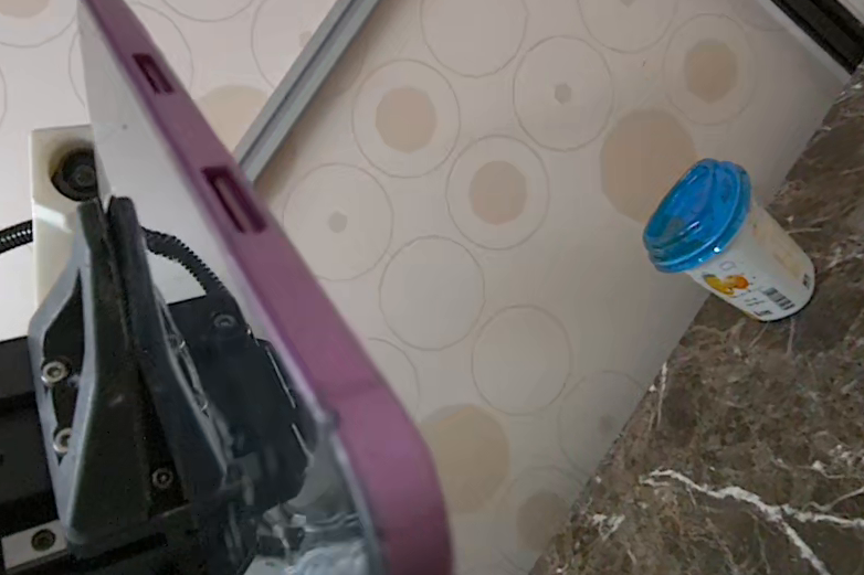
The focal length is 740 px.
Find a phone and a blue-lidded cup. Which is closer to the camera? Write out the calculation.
Phone: at (383, 500), depth ≈ 6.0 cm
Blue-lidded cup: at (715, 238), depth ≈ 54.3 cm
Depths: 6.0 < 54.3
Closer to the camera: phone
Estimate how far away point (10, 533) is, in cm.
20.4
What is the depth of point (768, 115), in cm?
76.3
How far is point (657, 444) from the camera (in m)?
0.634
